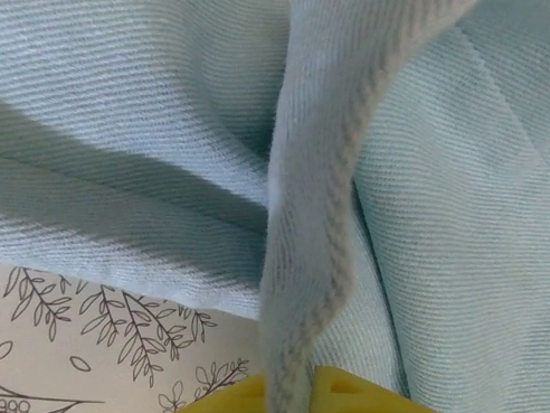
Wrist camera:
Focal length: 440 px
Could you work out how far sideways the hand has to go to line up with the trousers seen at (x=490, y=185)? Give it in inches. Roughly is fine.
right 2
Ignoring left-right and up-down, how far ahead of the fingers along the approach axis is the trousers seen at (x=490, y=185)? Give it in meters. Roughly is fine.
0.05
